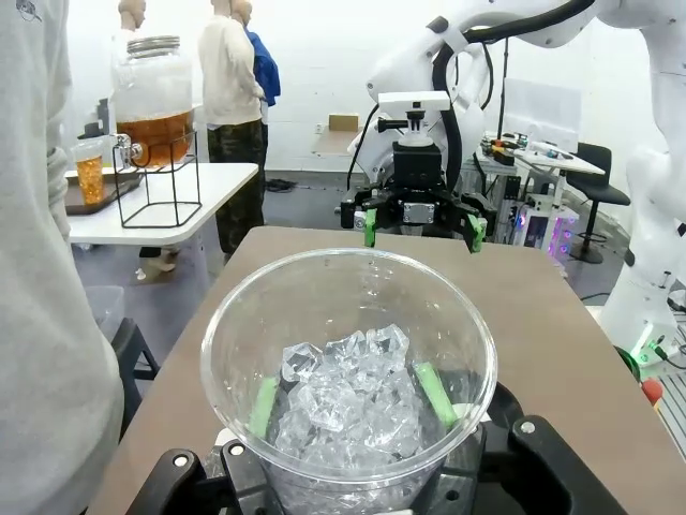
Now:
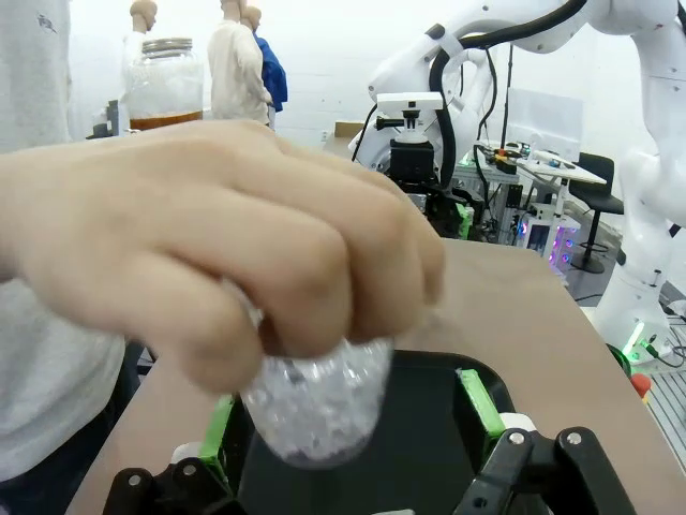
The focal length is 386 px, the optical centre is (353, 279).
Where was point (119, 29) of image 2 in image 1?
[108, 27]
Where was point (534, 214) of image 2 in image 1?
[532, 205]
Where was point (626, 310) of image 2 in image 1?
[635, 312]
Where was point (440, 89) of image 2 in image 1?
[444, 87]
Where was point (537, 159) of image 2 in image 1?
[535, 150]
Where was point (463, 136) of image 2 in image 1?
[469, 137]
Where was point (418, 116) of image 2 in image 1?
[423, 117]
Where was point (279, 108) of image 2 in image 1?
[271, 103]
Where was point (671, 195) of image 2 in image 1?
[682, 196]
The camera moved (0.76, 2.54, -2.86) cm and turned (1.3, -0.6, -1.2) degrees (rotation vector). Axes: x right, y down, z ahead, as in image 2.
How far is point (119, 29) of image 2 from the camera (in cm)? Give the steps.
Same point in image 1: (108, 27)
Lens distortion: too large to triangulate
Depth by eye ≈ 266.2 cm
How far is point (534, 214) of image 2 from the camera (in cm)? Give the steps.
Same point in image 1: (532, 205)
Lens distortion: too large to triangulate
Depth by eye ≈ 226.4 cm
